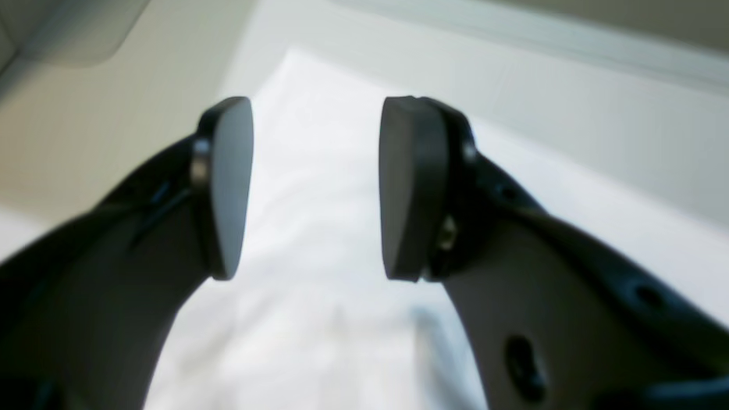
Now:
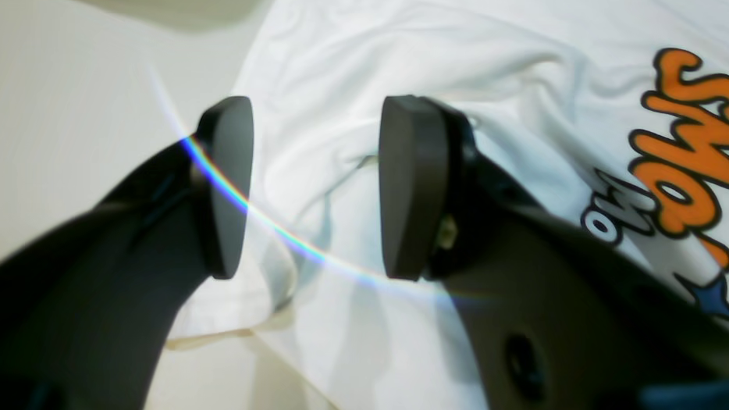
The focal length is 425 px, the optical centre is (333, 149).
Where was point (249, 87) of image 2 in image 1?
hidden
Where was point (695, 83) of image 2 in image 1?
hidden
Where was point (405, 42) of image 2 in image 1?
[294, 280]
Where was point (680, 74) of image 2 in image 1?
hidden
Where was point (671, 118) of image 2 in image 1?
hidden
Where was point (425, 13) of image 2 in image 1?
[322, 236]
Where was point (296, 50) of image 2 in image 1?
hidden
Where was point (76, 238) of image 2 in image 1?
on the gripper
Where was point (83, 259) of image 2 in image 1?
on the gripper
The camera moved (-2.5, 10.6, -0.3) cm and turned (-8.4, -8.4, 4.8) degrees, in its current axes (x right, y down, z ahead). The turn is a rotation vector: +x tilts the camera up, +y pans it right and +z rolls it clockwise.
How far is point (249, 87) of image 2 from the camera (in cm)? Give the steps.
Match in image 1: hidden, so can't triangulate
Depth by eye ~ 26.2 cm
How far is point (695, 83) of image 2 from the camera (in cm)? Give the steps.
Match in image 1: hidden, so can't triangulate
Depth by eye ~ 26.3 cm
